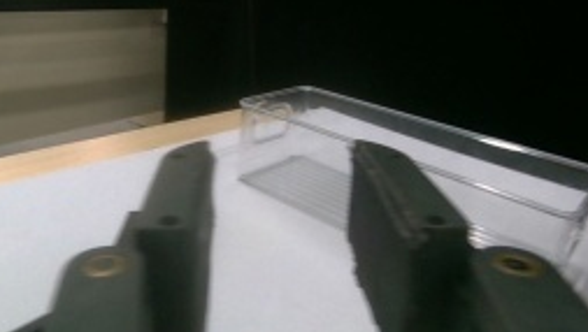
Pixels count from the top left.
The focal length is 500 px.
From this vantage point, how far off is pixel (256, 24)? -> Approximately 153cm.
If I'm looking through this camera, how far away is pixel (263, 24)? -> Approximately 152cm.
Which one is less deep in the scene, pixel (259, 35) or pixel (38, 261)? -> Pixel (38, 261).
How far is pixel (259, 35) located from pixel (108, 124)? -> Approximately 63cm.
Which is more close to camera, pixel (498, 196) or pixel (108, 124)? -> Pixel (498, 196).
distance camera pixel (268, 286) -> Approximately 31cm.
